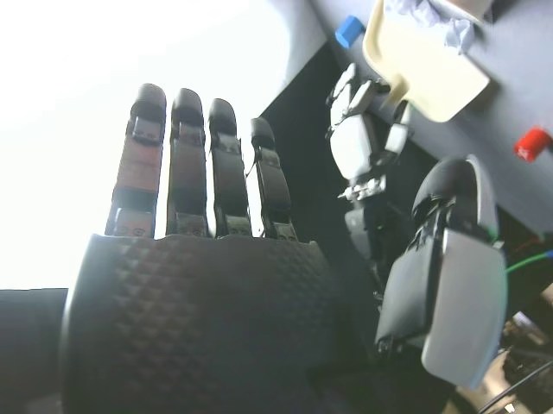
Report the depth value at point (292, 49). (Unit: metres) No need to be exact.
0.60

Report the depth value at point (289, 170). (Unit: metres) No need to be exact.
0.75

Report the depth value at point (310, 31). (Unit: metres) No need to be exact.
0.60

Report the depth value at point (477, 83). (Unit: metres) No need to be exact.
0.37

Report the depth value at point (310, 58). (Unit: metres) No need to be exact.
0.63

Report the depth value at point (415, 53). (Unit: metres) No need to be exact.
0.41

